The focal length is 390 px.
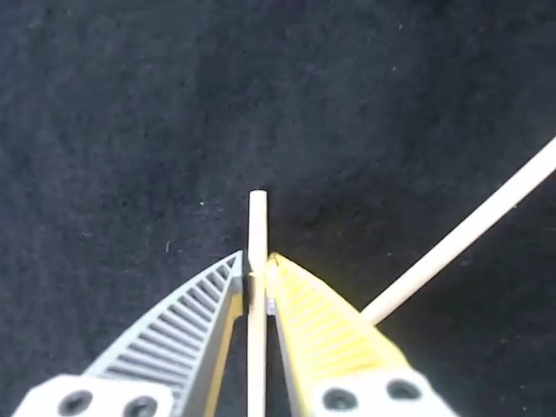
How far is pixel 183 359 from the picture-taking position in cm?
8.7

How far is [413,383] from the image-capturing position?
3.00 inches

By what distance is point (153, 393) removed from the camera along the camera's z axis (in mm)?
73

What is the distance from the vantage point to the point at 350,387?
2.98 inches

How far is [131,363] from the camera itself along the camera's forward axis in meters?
0.085

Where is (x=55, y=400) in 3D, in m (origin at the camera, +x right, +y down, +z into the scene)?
(-0.038, 0.035, 0.071)

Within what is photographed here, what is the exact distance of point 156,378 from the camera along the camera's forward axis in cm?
8.2

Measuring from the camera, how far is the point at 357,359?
0.088 meters

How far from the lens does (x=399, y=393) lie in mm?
77

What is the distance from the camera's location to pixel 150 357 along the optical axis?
0.288ft
